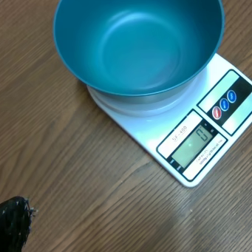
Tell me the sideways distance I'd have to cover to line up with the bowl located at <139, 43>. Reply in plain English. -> Just about 0.9 centimetres left.
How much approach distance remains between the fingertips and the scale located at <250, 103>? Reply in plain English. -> 20.2 centimetres along the approach axis.
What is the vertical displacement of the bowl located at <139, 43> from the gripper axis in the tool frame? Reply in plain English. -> 3.3 centimetres up in the tool frame.
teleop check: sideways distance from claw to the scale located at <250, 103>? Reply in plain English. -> Close to 12.6 centimetres right.
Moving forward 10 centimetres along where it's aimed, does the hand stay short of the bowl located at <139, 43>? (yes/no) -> Yes.
